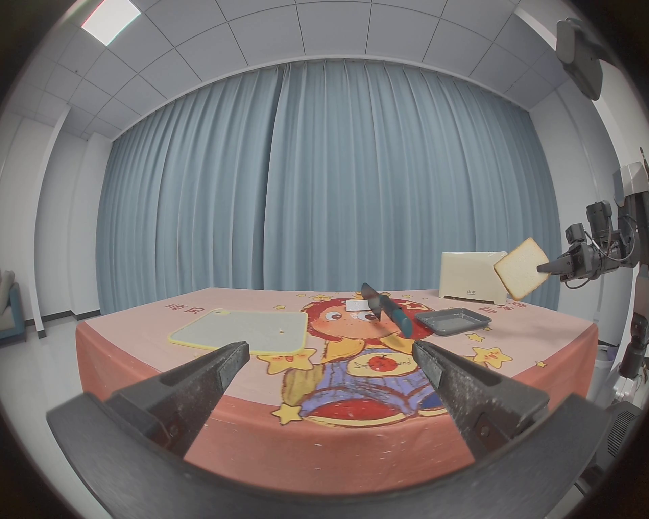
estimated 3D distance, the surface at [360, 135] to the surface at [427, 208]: 72.9 cm
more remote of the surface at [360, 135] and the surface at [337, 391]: the surface at [360, 135]
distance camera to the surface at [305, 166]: 117.5 cm
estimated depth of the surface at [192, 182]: 120.7 cm
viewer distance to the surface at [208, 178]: 120.1 cm
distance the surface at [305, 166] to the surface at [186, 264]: 119.6 cm
